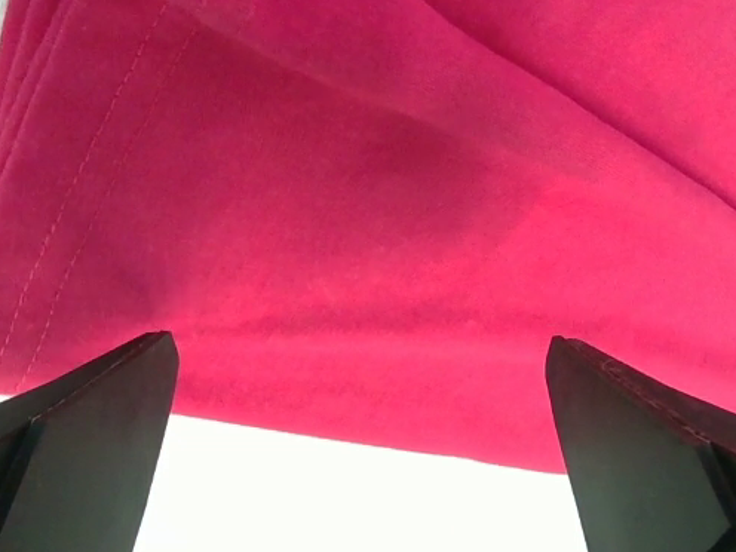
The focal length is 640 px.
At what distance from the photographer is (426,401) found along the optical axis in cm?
20.8

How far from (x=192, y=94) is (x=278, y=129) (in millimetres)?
20

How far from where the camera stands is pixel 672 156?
0.582 feet

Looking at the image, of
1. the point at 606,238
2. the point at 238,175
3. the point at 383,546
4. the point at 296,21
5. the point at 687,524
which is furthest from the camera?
the point at 383,546

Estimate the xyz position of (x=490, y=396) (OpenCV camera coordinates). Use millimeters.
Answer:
(41, 41, 216)

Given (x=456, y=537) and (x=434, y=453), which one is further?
(x=456, y=537)

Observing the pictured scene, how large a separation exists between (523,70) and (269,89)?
58mm

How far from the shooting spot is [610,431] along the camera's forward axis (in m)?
0.110

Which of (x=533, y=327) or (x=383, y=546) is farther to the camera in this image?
(x=383, y=546)

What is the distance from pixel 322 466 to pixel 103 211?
11.7 cm

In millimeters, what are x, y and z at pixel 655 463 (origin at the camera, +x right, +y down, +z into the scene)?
(42, 27, 93)

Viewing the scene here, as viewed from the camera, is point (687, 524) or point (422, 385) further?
point (422, 385)

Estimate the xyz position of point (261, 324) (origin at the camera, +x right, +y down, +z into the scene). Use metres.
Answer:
(-0.028, 0.013, 0.171)

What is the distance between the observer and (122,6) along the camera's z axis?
4.60 inches

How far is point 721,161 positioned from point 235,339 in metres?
0.147

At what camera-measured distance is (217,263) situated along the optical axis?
0.511 ft

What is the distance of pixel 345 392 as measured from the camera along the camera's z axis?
7.67 inches

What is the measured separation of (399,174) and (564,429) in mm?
69

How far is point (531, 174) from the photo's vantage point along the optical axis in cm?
16.5

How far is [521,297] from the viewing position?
7.58 inches

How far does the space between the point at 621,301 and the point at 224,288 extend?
12.7 centimetres

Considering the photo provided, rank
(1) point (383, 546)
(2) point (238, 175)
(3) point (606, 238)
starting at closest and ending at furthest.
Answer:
(2) point (238, 175) → (3) point (606, 238) → (1) point (383, 546)

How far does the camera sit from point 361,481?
227 millimetres
